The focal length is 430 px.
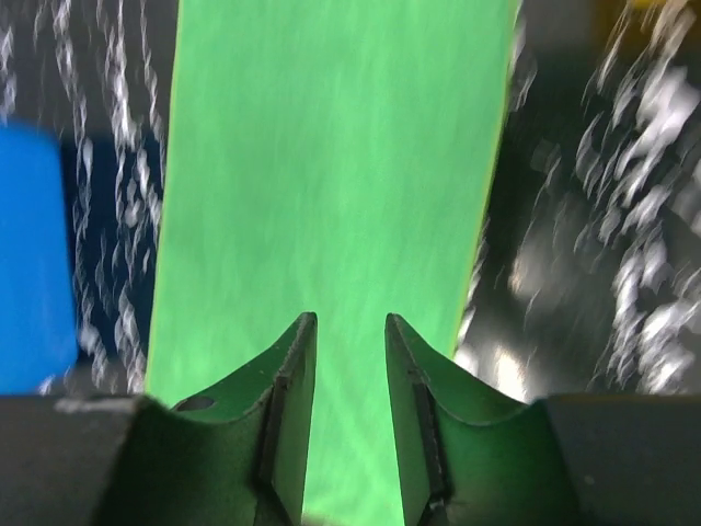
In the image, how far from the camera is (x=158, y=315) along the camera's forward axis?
16.60 inches

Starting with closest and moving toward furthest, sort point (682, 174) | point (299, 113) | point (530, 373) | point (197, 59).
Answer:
point (682, 174) → point (530, 373) → point (299, 113) → point (197, 59)

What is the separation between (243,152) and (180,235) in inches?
3.99

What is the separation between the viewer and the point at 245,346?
39.1 centimetres

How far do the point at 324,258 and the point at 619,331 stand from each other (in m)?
0.22

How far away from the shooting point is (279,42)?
0.35 m

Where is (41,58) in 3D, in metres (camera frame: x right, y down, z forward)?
(-0.320, -0.213, 0.432)

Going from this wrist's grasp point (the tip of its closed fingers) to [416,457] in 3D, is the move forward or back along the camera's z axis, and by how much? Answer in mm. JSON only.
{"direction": "back", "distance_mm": 70}

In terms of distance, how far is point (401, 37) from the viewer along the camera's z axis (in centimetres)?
31.7

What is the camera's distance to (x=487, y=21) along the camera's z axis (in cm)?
29.7

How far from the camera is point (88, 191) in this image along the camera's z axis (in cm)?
43.3

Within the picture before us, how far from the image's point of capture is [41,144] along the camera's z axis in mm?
417

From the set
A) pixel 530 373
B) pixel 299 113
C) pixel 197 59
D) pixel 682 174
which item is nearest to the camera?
pixel 682 174

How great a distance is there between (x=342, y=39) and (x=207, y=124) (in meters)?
0.14

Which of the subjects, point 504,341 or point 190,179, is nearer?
point 504,341

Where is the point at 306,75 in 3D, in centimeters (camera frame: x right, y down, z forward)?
(-3.9, -15.5, 34.4)

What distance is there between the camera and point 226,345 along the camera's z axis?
1.306 feet

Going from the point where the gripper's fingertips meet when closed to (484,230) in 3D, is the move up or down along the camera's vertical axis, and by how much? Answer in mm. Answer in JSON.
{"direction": "up", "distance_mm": 47}

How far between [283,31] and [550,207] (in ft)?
0.82

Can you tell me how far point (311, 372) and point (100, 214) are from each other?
0.39m

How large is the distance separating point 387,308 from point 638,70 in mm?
234

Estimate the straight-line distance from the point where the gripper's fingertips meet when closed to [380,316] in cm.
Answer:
19.6

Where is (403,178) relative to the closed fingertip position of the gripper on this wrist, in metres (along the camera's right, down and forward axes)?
(0.039, -0.088, 0.179)

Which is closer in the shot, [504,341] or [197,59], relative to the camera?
[504,341]

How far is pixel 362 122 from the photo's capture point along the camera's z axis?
33.3 centimetres

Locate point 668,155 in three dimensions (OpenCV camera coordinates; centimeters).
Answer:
(20.3, -7.3, 27.4)

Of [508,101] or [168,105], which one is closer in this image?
[508,101]
